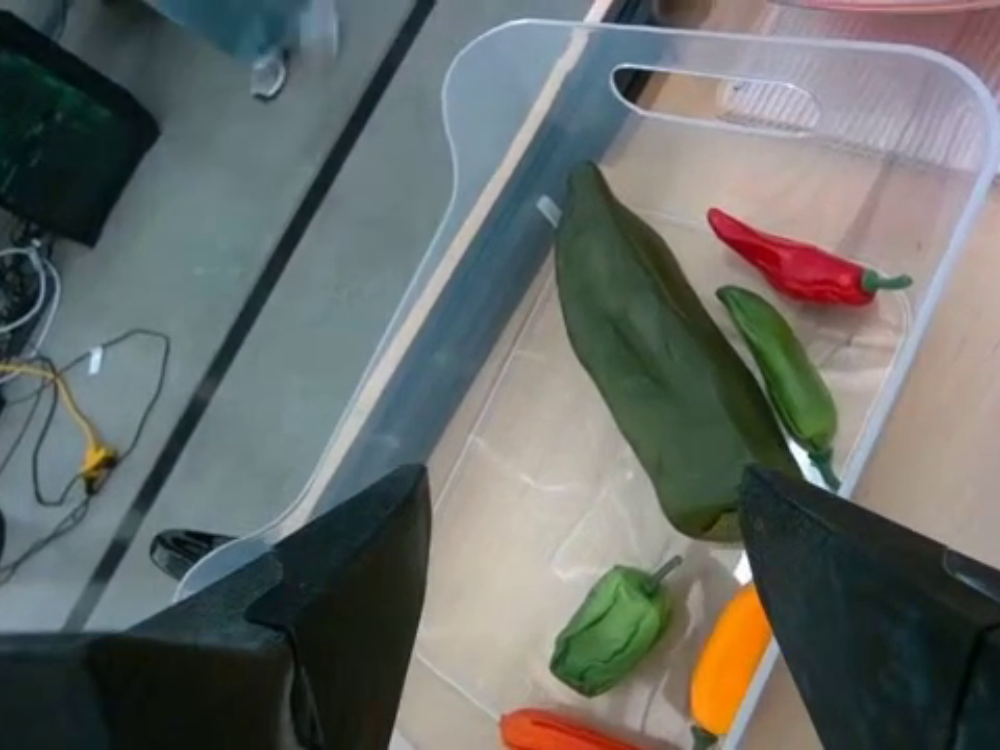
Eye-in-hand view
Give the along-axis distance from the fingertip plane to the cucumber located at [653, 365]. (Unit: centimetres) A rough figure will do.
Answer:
8
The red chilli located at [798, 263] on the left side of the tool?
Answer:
Nope.
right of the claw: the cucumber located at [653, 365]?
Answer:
Yep.
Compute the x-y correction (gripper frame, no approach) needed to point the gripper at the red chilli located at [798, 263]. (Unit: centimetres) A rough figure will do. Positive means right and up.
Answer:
(7, 2)
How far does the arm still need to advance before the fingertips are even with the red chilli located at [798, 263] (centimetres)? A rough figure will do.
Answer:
10
